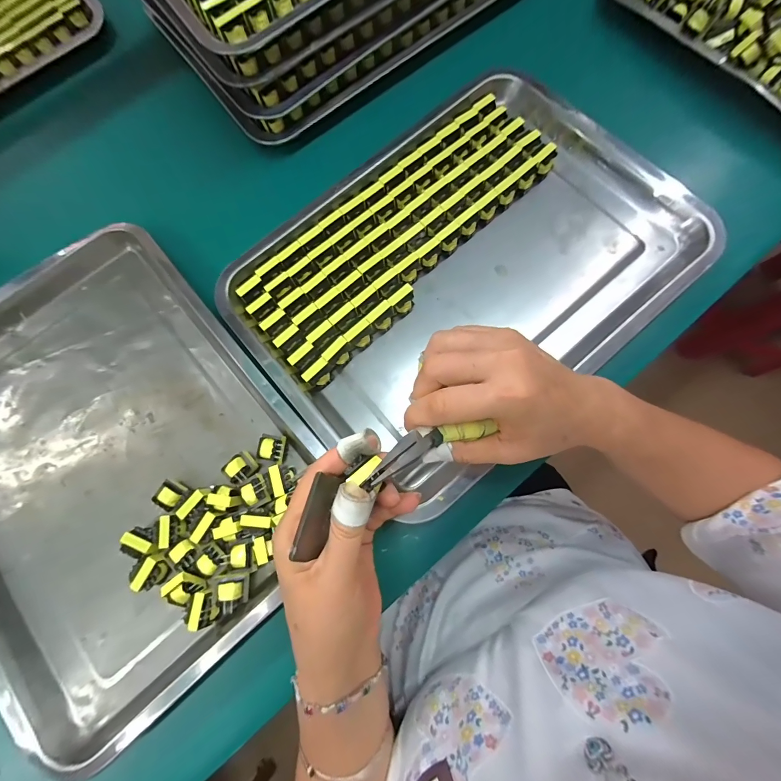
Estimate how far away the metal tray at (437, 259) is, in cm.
31.9
